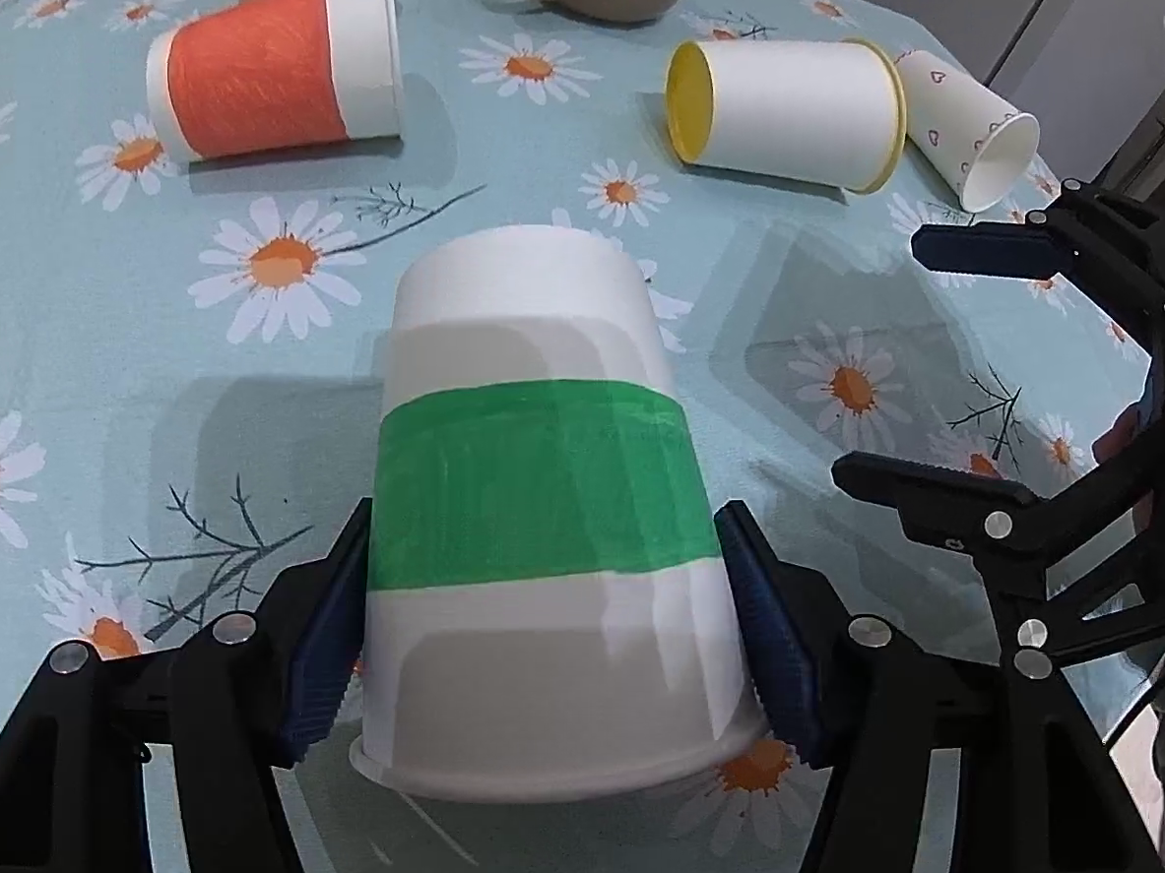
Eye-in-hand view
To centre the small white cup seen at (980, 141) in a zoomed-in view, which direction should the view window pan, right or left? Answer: right
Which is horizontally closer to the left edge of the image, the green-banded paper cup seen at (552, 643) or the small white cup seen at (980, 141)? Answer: the green-banded paper cup
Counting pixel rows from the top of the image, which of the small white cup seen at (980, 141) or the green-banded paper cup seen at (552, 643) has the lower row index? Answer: the small white cup
